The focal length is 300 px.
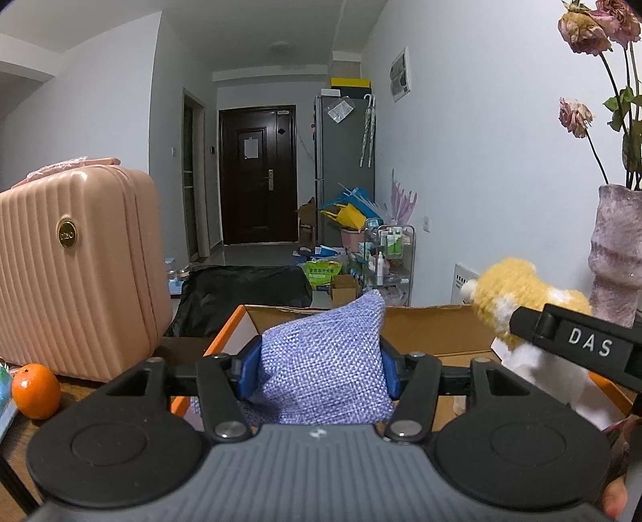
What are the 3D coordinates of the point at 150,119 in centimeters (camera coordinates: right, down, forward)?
(-143.4, -126.3, 203.0)

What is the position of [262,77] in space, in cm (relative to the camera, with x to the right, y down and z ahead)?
(-85.1, -284.6, 378.9)

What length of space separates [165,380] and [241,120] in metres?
4.72

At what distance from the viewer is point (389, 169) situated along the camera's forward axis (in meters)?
2.31

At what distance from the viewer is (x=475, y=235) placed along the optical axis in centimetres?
115.5

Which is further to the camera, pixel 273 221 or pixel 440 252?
pixel 273 221

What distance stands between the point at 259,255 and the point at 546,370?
12.932ft

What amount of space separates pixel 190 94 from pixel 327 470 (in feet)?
12.59

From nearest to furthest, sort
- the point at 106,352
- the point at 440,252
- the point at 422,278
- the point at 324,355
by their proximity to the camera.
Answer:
the point at 324,355 → the point at 106,352 → the point at 440,252 → the point at 422,278

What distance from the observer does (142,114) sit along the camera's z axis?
196.7 cm

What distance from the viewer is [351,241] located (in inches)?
97.74

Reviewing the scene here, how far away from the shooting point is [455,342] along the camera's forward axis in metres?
0.33

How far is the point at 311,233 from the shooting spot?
13.473 feet

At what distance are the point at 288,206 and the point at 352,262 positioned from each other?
236.7 centimetres

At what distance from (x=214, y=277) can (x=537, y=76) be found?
1342 millimetres

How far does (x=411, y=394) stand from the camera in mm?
76

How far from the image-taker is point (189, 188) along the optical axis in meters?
3.37

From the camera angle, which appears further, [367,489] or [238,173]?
[238,173]

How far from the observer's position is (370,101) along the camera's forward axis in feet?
8.31

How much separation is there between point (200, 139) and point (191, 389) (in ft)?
13.40

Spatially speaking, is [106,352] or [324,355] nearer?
[324,355]

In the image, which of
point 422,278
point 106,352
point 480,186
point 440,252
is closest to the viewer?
point 106,352

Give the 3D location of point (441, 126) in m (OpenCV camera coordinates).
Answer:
(0.634, -0.739, 1.352)
